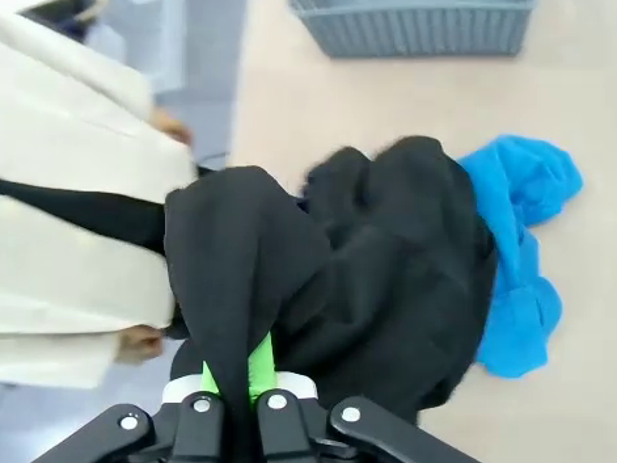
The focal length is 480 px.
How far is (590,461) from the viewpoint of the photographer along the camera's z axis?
0.471 metres

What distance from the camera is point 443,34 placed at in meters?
0.541

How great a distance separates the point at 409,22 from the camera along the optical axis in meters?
0.519

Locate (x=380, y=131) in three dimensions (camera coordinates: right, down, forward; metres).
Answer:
(0.096, -0.129, 0.609)

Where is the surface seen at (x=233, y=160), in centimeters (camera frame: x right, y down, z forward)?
(-10.5, -10.0, 66.2)

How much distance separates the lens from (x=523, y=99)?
0.562 metres

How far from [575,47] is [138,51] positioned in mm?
1791

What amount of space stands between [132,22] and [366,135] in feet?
5.721

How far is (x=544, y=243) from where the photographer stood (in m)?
0.532

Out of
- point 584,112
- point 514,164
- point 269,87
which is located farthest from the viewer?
point 269,87

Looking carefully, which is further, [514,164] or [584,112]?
[584,112]

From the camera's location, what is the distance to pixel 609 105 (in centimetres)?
52.7

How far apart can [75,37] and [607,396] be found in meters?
2.276

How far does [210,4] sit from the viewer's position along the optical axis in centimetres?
184.4

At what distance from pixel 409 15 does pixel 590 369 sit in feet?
1.548

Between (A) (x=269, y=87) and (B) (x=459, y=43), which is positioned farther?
(A) (x=269, y=87)

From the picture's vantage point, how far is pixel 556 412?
497 mm

